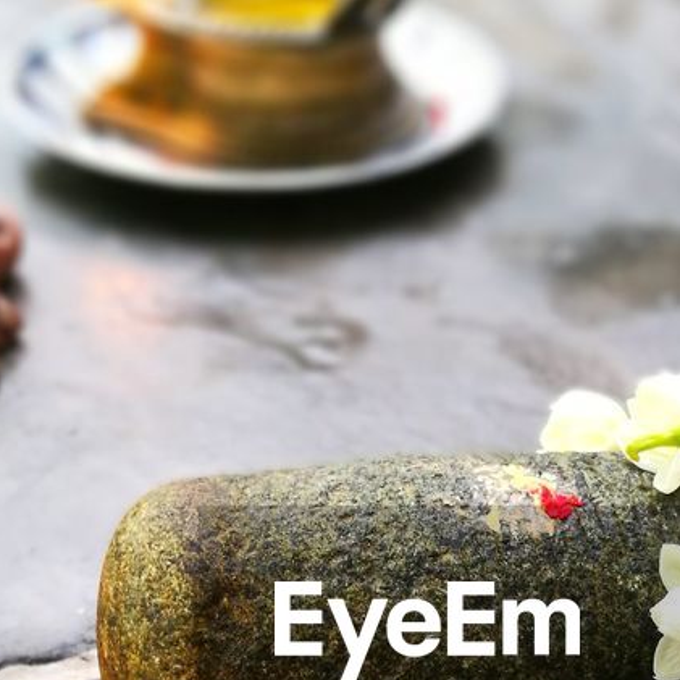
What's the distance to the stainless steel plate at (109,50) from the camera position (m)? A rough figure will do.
Approx. 1.00 metres.

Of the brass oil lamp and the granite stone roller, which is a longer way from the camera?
The brass oil lamp.

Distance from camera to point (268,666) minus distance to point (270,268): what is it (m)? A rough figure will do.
Approx. -0.28 metres.

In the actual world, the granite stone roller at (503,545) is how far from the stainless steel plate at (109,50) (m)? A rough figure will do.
Approx. 0.45 metres.

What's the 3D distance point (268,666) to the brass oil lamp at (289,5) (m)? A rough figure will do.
Approx. 0.41 metres.

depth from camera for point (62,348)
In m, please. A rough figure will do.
Approx. 0.83 metres.

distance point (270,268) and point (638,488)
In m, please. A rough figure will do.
Approx. 0.29 metres.

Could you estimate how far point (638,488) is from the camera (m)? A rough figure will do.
Approx. 0.63 metres.

